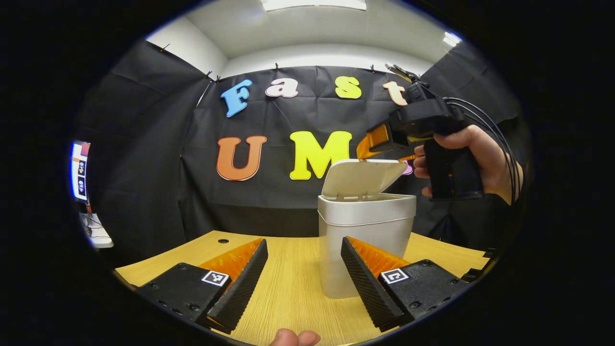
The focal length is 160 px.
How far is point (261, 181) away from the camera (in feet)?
2.649

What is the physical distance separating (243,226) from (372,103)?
1.202 meters

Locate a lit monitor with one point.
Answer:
[79,170]

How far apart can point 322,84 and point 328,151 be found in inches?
21.80

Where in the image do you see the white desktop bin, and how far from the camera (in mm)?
(360, 230), 237 mm

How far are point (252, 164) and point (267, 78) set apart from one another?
768mm

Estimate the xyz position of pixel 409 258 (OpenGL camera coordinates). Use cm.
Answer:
(38.8, -35.1, -39.6)

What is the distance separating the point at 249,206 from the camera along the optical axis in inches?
30.61

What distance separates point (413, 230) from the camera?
30.19 inches

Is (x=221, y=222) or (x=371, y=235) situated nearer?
(x=371, y=235)

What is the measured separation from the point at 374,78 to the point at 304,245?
4.472 feet

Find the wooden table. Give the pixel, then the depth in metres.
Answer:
(289, 288), 0.311 metres

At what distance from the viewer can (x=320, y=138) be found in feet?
2.785

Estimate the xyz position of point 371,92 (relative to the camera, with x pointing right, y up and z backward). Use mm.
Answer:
(468, 674, -873)

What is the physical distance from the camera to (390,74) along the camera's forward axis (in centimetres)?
83.2

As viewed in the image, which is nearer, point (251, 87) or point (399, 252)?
point (399, 252)

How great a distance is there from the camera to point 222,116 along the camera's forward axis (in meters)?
0.875

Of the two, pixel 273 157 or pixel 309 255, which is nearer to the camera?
pixel 309 255

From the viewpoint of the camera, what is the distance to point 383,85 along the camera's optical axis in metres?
0.852

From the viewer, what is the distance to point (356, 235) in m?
0.237
